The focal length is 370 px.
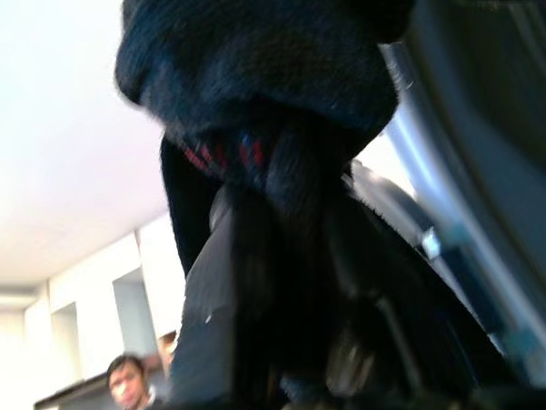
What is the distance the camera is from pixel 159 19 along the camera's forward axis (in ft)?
0.199

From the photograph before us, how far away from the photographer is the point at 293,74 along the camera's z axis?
0.060 metres

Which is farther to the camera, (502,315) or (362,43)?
(502,315)

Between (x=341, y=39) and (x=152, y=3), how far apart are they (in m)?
0.033

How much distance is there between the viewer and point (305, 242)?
2.58 inches

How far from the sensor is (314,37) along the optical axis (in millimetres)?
60

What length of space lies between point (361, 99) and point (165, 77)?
0.035 meters

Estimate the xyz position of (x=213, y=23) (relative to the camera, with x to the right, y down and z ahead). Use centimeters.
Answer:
(-1.0, -3.0, 6.0)

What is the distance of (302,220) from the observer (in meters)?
0.066

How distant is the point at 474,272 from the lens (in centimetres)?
26.6

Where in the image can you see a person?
(127, 384)

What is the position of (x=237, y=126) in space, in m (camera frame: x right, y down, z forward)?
(-0.006, -0.014, 0.067)

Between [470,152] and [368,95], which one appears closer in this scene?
[368,95]

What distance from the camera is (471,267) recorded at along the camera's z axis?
268 millimetres

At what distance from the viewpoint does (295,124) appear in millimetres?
66

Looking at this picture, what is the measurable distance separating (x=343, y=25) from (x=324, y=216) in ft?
0.107

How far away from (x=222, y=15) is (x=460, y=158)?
24.6cm
